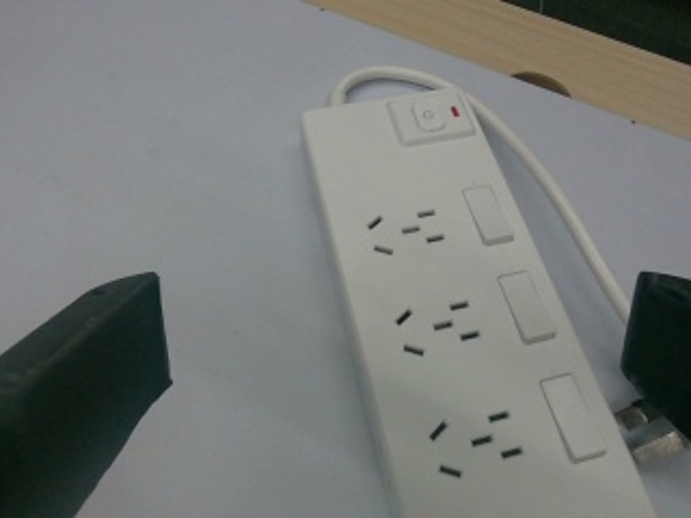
The estimated depth of the power strip near (454, 314) from the camera is 184 millimeters.
The estimated depth of the metal plug prong near (657, 447) from the camera is 181 millimeters.
The estimated depth of the square main switch near (426, 121) from the camera is 222 millimeters.
The estimated depth of the surface at (558, 191) from the camera is 209 millimeters.
The estimated depth of the surface at (331, 89) from the camera is 267 millimeters.
The estimated depth of the surface at (605, 454) from the camera is 163 millimeters.
